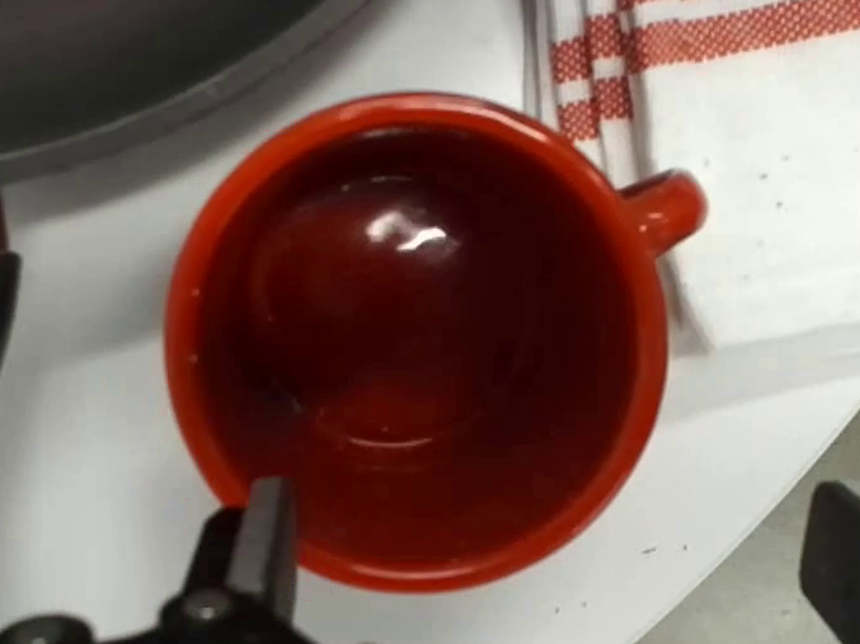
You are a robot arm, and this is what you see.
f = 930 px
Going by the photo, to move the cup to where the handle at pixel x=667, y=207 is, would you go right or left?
right
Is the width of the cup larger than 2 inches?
yes
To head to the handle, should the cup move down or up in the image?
up
